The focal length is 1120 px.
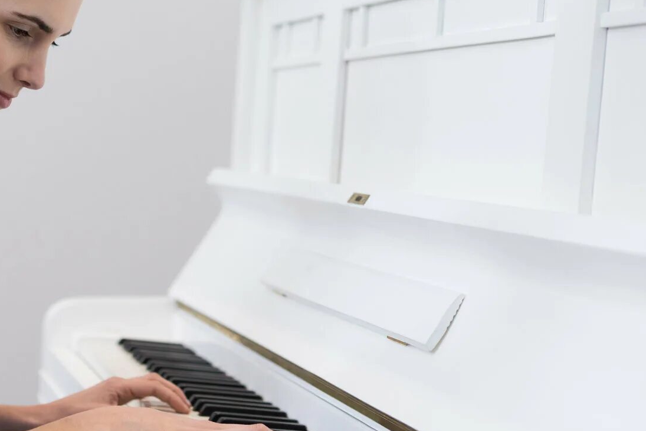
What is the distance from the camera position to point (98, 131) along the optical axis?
8.63 ft

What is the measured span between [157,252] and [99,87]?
42cm

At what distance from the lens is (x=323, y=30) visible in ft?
5.74

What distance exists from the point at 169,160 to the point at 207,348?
38.0 inches

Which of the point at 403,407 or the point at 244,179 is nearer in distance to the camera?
the point at 403,407

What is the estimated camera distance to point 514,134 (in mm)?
1301

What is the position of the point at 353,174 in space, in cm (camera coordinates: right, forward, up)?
(4, 167, 6)

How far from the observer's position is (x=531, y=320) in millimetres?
1154

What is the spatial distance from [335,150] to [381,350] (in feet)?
1.47

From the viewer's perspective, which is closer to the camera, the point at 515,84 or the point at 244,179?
the point at 515,84

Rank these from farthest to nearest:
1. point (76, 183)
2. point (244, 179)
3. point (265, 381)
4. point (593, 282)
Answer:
point (76, 183) → point (244, 179) → point (265, 381) → point (593, 282)

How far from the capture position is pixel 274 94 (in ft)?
6.45

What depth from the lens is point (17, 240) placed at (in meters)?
2.58

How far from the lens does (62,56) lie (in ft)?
8.47

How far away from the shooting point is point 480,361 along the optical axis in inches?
46.7

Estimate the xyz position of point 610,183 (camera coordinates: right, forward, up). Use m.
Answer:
(0.28, 1.16, 0.03)

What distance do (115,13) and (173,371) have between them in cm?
128

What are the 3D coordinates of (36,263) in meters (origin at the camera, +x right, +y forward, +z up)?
(-0.68, 2.60, -0.11)

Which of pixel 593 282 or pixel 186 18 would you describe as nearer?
pixel 593 282

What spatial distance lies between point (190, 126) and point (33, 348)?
25.7 inches

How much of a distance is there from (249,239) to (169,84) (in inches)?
36.1

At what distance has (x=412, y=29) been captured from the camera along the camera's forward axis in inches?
59.9

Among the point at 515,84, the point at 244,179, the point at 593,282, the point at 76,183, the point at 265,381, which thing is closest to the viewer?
the point at 593,282
